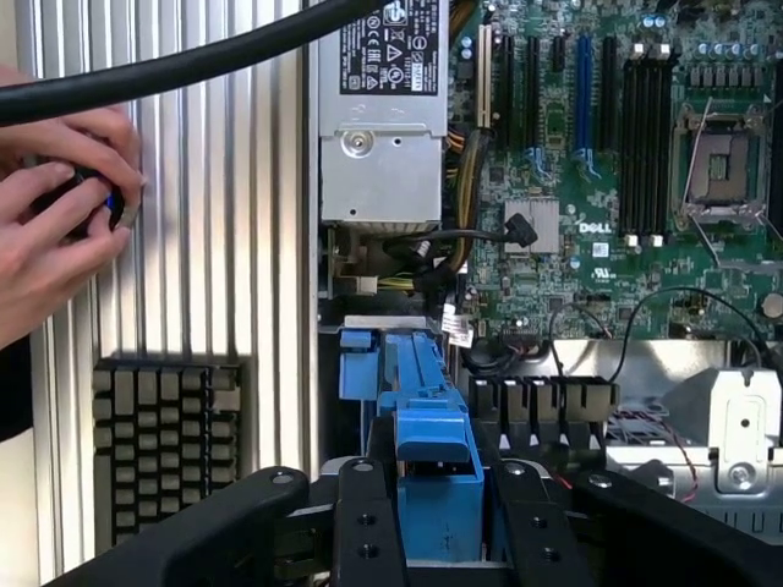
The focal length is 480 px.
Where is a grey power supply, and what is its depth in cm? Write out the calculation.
Position in the image: (384, 66)
Opposite edges: (319, 116), (447, 116)
Apparent size = 447 - 319 = 128 px
True size: about 6.5 cm
Distance from the camera = focal length * true size / apparent size = 480 * 6.5 / 128 = 24.4 cm
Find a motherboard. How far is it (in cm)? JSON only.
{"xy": [638, 146], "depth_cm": 39.0}
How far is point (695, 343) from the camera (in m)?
0.418
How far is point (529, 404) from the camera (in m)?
0.334
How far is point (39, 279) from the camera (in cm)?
33.2
